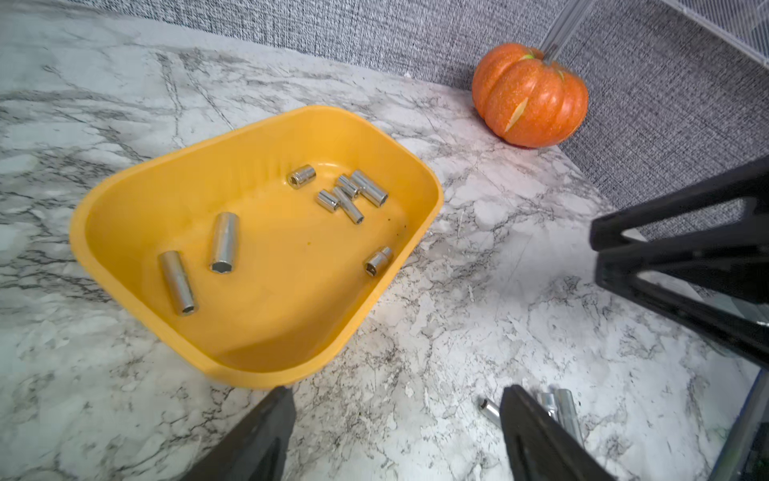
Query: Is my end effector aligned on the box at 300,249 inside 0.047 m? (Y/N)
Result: N
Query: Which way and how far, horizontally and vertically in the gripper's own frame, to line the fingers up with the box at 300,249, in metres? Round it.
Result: 0.08 m to the left, then 0.02 m down
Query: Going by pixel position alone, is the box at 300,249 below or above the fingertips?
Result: Above
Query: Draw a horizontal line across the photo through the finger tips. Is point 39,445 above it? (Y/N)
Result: N
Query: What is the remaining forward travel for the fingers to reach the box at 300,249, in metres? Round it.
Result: About 0.15 m
